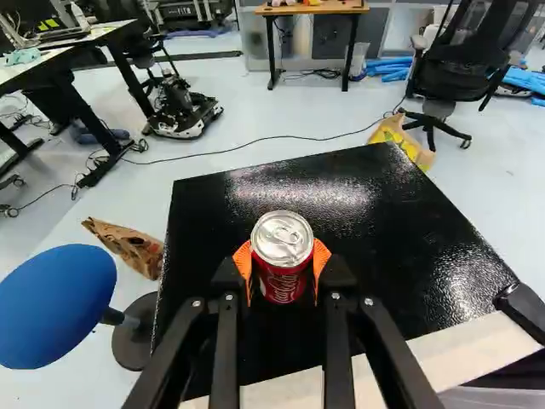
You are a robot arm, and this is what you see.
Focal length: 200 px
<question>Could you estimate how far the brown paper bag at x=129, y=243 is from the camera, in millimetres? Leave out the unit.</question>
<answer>890</answer>
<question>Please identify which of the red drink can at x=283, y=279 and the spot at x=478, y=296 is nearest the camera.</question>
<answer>red drink can at x=283, y=279</answer>
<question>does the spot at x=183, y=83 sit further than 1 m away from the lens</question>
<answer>Yes.</answer>
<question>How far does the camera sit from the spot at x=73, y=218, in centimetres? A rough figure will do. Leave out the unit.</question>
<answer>140</answer>
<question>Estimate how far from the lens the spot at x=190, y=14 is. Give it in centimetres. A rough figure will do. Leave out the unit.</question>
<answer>391</answer>
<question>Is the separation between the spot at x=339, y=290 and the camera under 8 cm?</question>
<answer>No.</answer>
